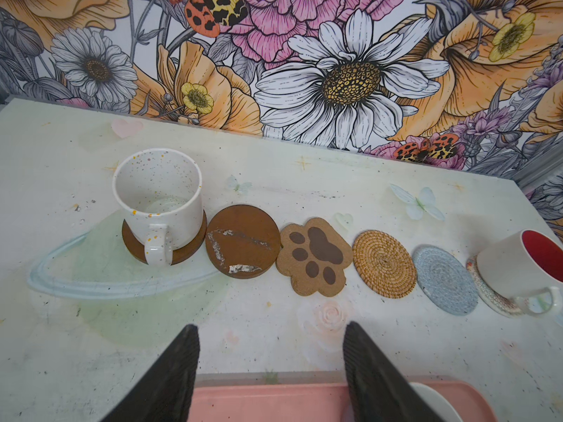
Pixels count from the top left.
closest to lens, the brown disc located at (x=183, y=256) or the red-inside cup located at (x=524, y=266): the brown disc
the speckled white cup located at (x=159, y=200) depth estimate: 329 mm
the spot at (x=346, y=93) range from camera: 453 mm
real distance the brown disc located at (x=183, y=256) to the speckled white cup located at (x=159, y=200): 84 mm
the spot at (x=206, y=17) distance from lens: 346 mm
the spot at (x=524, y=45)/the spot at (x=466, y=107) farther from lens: the spot at (x=466, y=107)
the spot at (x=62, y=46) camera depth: 364 mm
